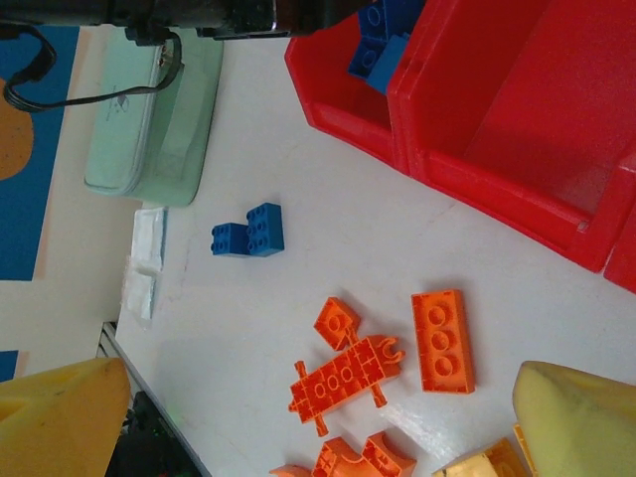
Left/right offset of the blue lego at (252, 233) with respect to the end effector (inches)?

Looks like 2.7 in left.

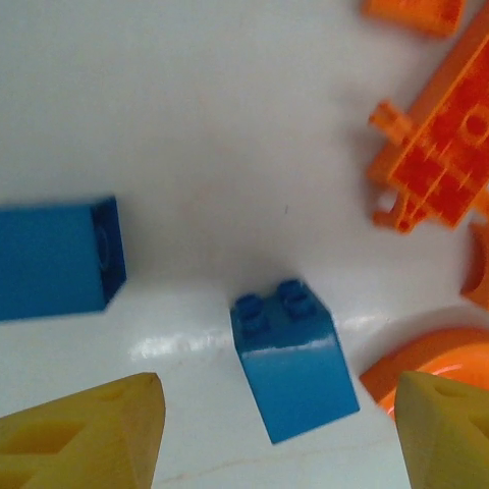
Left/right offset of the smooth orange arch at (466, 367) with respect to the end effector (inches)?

Looks like 2.9 in right.

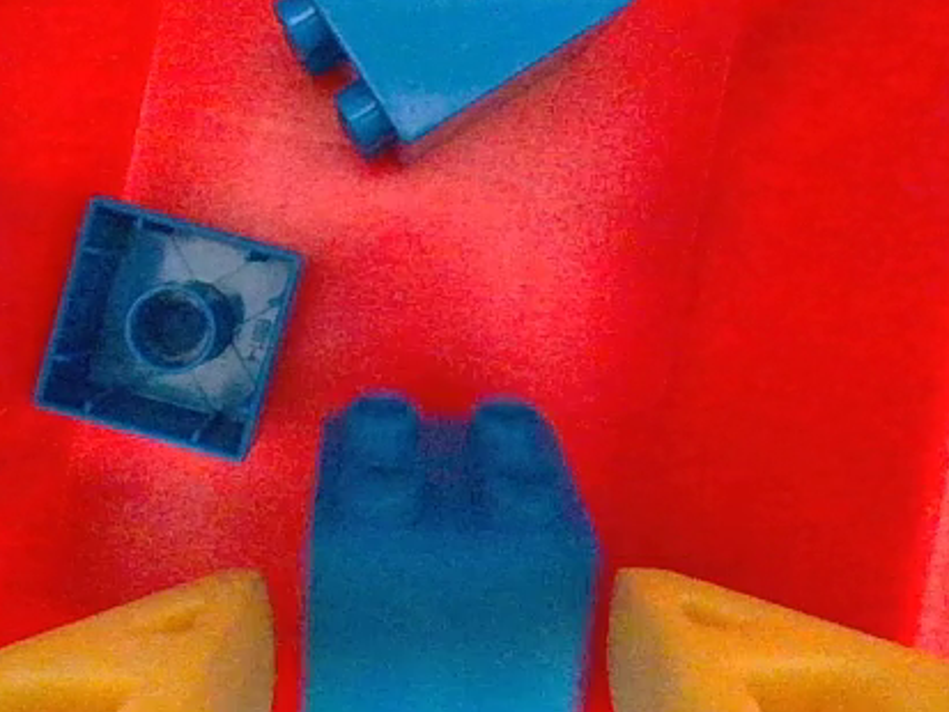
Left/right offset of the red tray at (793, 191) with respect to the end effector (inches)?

Looks like 1.9 in right.

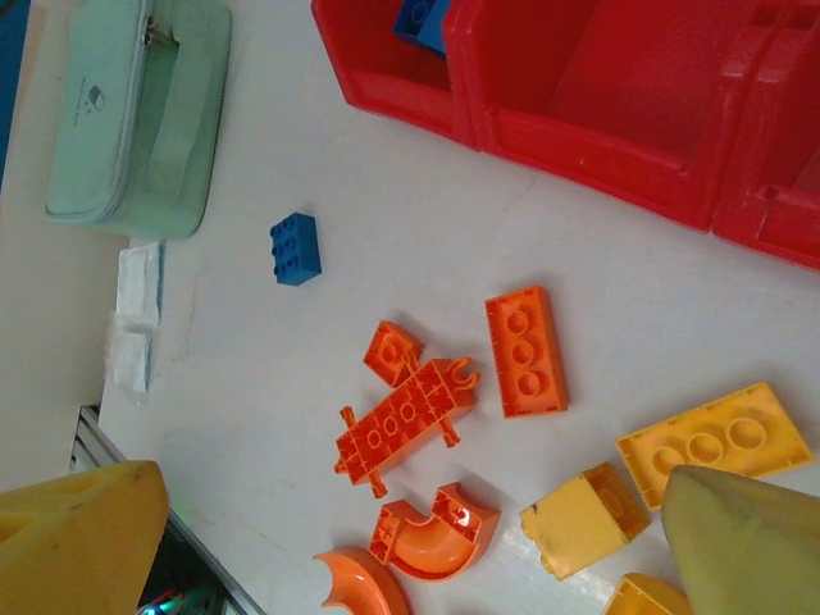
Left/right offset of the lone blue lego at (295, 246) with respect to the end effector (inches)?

Looks like 3.5 in left.

